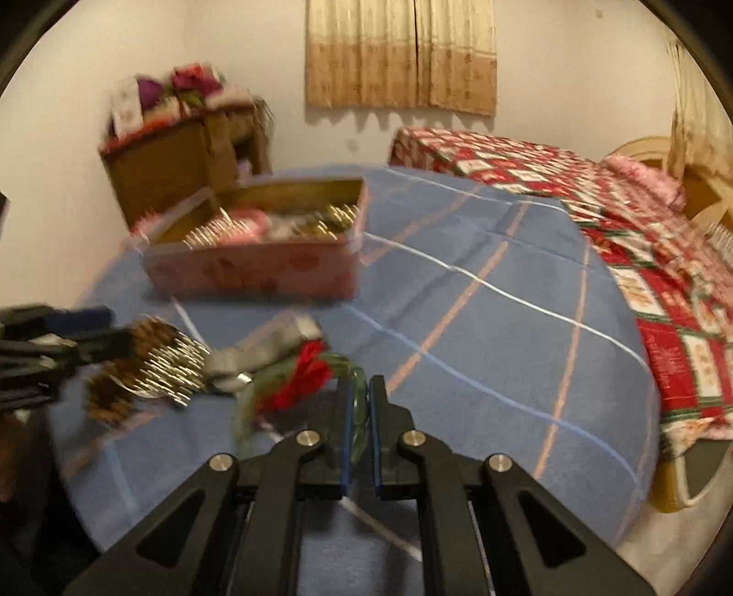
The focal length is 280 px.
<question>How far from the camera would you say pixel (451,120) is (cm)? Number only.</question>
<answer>182.1</answer>
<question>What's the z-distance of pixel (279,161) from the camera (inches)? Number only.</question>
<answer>79.2</answer>
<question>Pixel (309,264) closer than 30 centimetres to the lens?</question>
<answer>yes</answer>
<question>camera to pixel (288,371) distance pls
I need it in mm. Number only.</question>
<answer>126</answer>
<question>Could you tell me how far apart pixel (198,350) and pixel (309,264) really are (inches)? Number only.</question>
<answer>3.7</answer>
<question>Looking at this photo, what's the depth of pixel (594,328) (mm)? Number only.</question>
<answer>156</answer>
